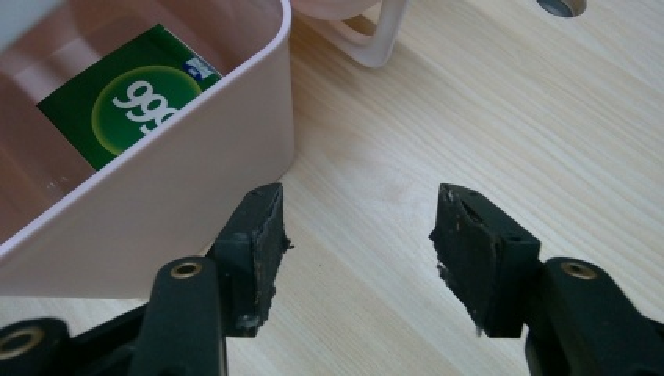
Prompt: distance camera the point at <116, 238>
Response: ~132 mm

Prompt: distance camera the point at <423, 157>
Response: ~252 mm

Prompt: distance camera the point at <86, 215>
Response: ~109 mm

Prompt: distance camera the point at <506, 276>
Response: ~71 mm

